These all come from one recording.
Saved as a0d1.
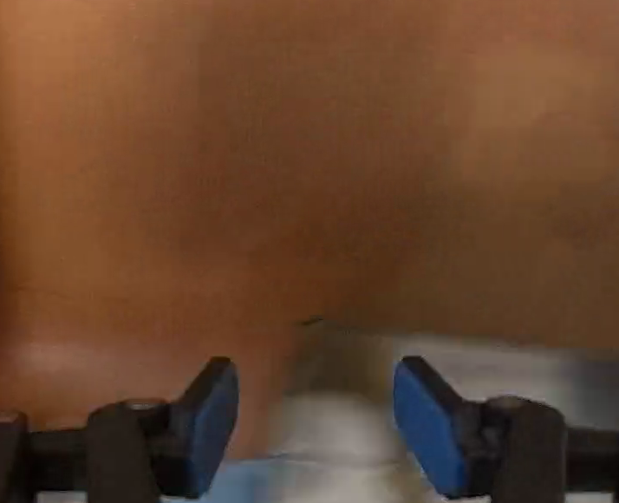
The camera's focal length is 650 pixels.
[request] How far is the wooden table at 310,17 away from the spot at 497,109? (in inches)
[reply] 3in.
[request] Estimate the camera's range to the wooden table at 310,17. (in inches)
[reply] 8in.
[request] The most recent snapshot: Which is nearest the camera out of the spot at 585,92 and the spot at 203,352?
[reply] The spot at 585,92.
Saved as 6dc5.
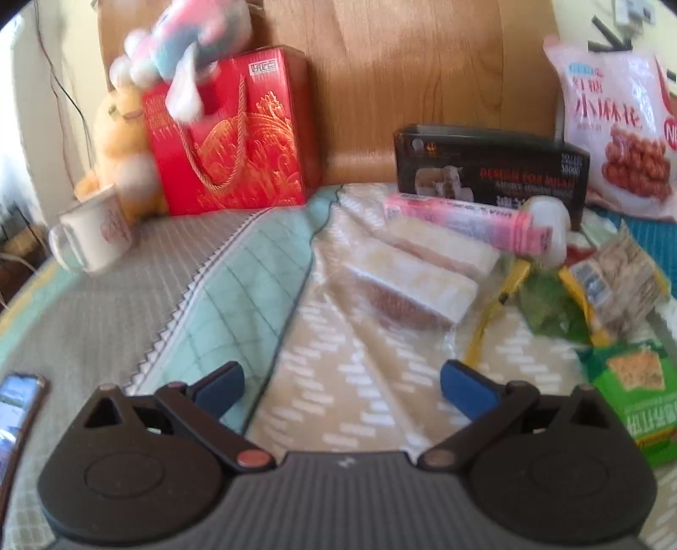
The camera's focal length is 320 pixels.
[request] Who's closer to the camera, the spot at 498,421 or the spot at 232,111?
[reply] The spot at 498,421.
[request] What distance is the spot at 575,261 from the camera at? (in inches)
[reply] 8in.
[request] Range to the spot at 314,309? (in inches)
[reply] 8in.
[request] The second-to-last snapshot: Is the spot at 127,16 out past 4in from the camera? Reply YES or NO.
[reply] YES.
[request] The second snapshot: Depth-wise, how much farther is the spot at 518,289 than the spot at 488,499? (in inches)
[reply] 5in.
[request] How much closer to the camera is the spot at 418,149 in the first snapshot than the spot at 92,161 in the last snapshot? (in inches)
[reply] 5in.
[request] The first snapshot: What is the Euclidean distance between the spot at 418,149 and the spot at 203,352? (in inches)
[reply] 5in.
